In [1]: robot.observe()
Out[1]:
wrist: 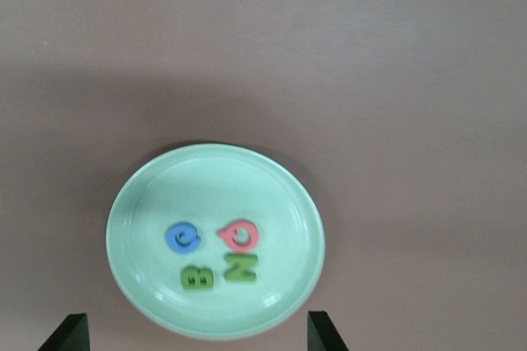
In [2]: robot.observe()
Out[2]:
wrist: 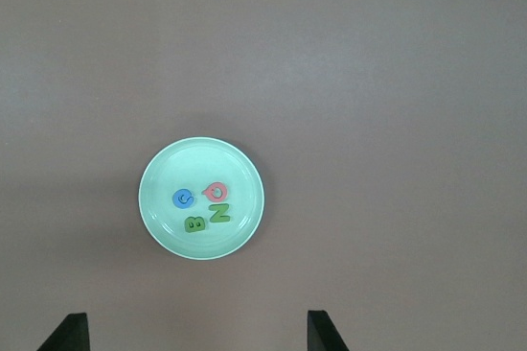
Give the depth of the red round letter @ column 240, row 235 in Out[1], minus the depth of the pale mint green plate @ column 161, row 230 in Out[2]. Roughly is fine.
-10 inches
